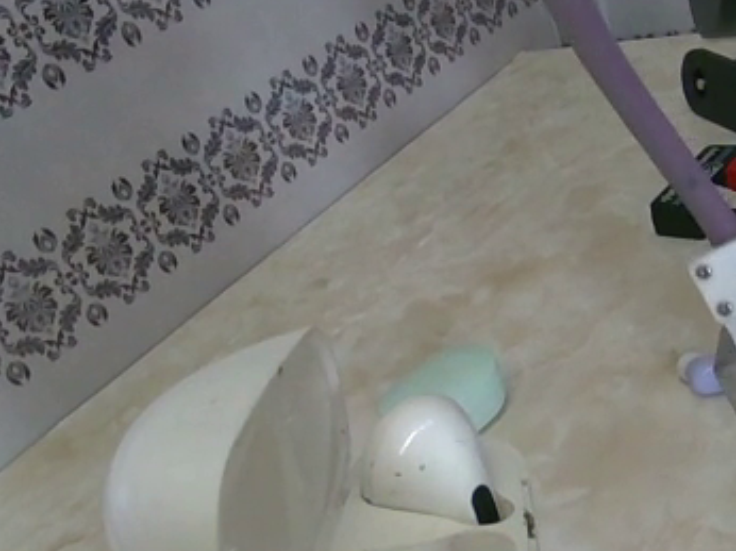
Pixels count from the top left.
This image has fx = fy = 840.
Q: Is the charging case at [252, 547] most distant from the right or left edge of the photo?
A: right
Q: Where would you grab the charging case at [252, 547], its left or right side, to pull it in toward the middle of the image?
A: right
